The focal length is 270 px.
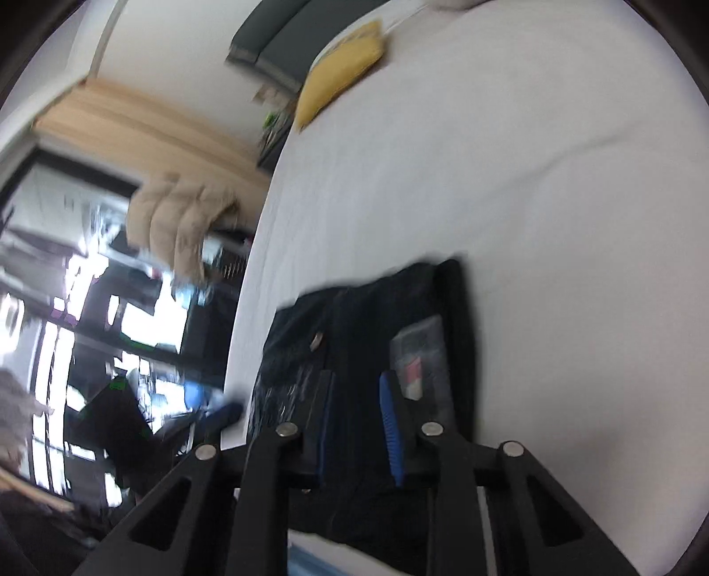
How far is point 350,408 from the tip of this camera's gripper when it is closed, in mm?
96

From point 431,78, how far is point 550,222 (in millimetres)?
385

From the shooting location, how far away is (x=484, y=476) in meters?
0.064

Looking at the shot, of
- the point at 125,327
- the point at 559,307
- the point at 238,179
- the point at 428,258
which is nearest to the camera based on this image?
the point at 559,307

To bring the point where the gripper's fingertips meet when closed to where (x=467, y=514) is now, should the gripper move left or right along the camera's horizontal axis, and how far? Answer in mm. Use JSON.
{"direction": "right", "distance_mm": 24}

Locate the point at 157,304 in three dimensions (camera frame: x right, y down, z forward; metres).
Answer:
(-2.033, -0.029, 2.291)

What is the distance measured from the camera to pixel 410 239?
10.07 inches

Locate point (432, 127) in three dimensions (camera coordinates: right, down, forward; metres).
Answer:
(0.101, -0.233, 0.289)

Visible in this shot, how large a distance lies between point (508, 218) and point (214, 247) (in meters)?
1.823

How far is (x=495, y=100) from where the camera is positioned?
22.2 centimetres

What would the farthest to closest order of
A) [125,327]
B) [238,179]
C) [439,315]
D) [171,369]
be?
[125,327], [238,179], [171,369], [439,315]

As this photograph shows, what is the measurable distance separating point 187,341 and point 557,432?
167.1cm

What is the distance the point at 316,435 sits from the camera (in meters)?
0.079

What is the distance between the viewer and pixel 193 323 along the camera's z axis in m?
1.442

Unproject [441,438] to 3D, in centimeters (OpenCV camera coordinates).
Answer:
(2.6, 3.9, 7.2)

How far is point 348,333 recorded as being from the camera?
24.4cm

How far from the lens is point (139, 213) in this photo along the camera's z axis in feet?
3.358

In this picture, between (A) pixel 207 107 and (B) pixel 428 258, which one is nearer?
(B) pixel 428 258

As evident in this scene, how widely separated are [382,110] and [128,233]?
1.420 m

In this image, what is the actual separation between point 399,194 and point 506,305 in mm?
186

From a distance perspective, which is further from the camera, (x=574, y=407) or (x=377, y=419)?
(x=377, y=419)

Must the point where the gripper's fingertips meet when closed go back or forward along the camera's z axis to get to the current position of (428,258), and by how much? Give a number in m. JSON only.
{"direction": "forward", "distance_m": 0.102}

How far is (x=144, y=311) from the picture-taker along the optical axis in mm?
2157

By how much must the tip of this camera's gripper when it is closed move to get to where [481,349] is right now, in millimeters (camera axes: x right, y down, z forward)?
(85, -7, 41)

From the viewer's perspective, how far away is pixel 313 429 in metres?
0.082

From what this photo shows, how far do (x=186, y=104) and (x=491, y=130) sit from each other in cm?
232.3

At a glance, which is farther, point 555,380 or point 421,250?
point 421,250
